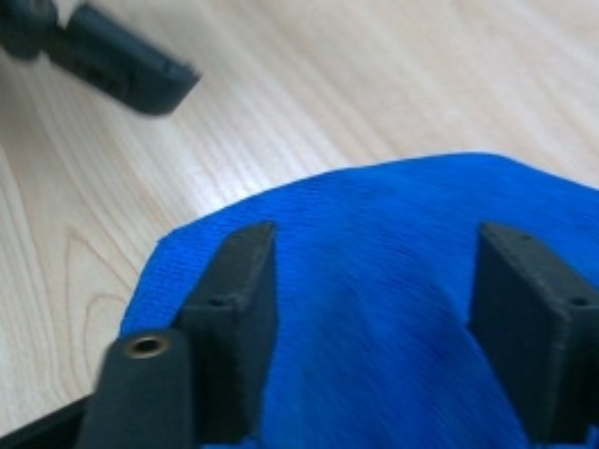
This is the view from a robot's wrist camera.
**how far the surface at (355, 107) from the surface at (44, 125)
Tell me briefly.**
Somewhere around 138 millimeters.

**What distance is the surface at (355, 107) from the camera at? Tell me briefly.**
Around 232 millimeters.

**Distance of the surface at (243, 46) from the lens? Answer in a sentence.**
The camera is 255 millimeters from the surface at (243, 46).

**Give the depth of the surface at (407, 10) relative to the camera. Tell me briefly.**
Estimated at 275 millimeters.

